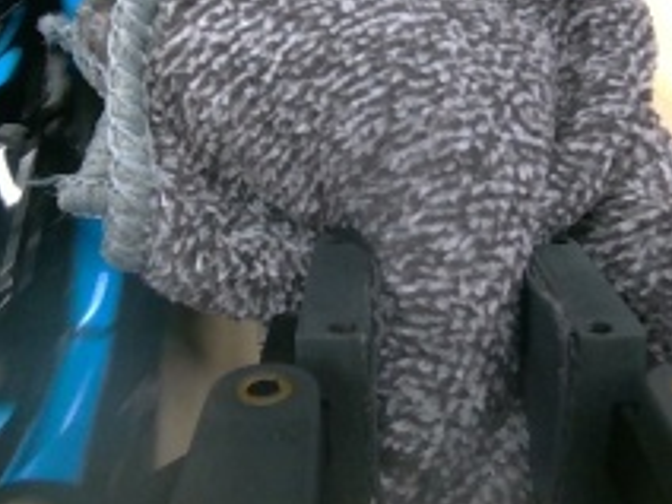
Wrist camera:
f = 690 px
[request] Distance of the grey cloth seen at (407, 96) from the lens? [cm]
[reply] The grey cloth seen at (407, 96) sits about 7.5 cm away.
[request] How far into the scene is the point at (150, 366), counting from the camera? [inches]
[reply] 4.4 in from the camera.
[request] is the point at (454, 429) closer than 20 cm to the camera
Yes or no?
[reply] yes
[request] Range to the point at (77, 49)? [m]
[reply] The point at (77, 49) sits about 0.092 m away.
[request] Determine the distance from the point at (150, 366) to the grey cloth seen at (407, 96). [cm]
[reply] Just about 6.2 cm.
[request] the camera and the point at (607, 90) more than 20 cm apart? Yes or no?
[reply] no
